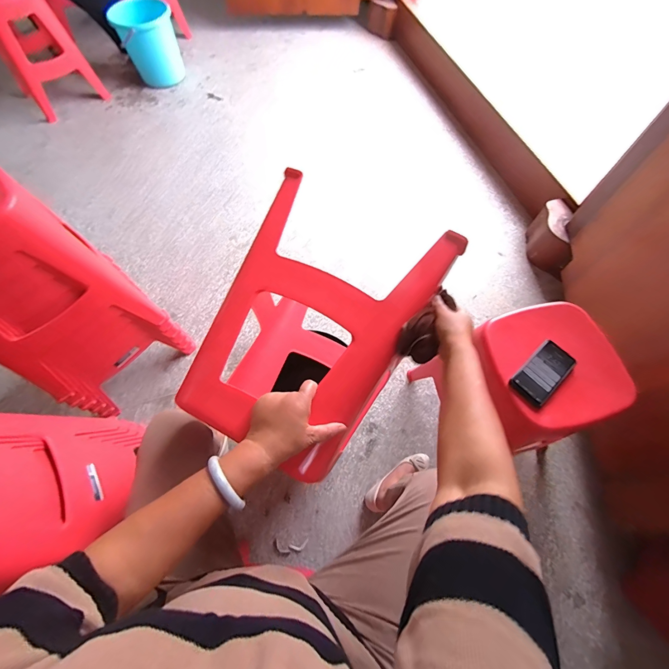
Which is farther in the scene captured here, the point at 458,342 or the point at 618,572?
the point at 618,572

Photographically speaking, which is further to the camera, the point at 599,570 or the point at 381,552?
the point at 599,570

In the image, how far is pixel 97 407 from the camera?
3.287 feet

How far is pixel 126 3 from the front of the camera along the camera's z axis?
5.584ft

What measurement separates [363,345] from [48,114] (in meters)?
2.365

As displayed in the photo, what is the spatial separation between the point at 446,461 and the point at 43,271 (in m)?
0.870

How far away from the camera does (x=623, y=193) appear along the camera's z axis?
1.059 meters

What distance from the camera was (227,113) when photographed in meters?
1.845

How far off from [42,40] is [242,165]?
1.378m

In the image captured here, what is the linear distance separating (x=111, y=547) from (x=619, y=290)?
1412 millimetres

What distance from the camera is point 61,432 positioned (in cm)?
68.0

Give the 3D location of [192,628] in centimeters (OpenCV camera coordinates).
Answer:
(-11.5, 23.9, 26.6)

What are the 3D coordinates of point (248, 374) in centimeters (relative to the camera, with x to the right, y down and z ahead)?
(-21.8, 10.0, 82.8)

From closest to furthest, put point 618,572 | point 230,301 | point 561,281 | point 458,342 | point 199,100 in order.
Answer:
point 458,342, point 230,301, point 618,572, point 561,281, point 199,100

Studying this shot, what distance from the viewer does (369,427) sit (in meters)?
1.110

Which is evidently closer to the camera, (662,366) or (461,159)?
(662,366)

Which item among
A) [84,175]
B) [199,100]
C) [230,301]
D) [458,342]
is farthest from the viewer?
[199,100]

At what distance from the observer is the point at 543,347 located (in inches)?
29.60

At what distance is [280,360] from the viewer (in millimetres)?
839

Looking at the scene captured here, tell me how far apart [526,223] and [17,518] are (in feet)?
6.282

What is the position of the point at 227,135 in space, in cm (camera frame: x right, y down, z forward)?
(-57.3, -106.4, 175.1)

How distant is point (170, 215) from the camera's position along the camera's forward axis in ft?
4.972

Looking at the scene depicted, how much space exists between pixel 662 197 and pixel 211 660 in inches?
54.53
